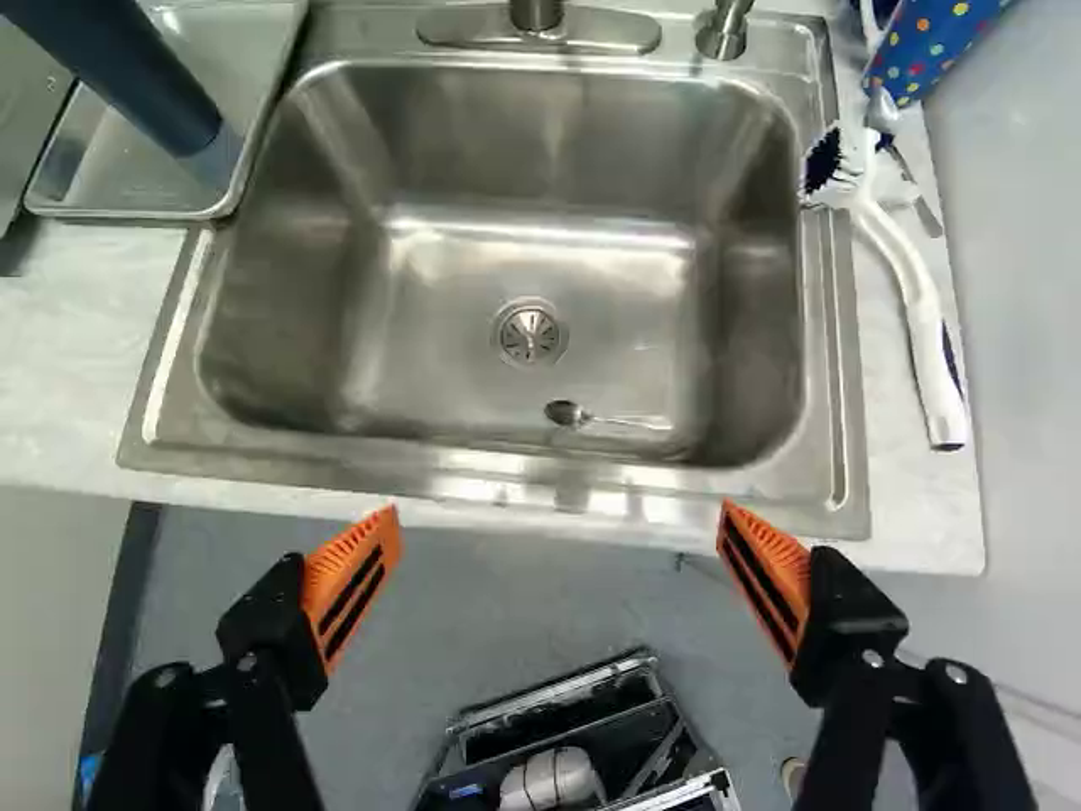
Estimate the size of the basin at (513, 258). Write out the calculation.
Actual size ≈ 61.4 cm
Edges: (188, 240), (849, 278)
Size in pixels = sqrt((849 - 188)^2 + (278 - 240)^2) = 662 px
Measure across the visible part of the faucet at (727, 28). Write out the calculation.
Actual size ≈ 4.2 cm
Edges: (703, 24), (745, 31)
Size in pixels = sqrt((745 - 703)^2 + (31 - 24)^2) = 43 px
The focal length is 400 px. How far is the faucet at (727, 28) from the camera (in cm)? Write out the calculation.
Distance = focal length * actual size / size in pixels = 400 * 4.2 / 43 = 39.1 cm
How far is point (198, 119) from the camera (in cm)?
36.8
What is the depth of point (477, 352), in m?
0.56
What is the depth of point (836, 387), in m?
0.35
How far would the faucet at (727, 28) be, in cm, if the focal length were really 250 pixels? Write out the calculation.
Distance = focal length * actual size / size in pixels = 250 * 4.2 / 43 = 24.4 cm
